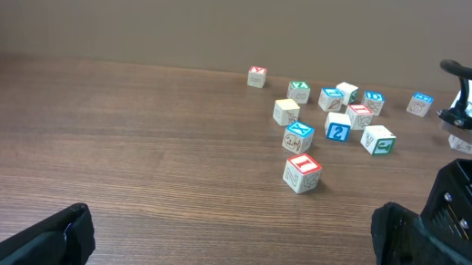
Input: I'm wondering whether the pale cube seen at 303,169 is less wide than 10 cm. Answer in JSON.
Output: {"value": true}
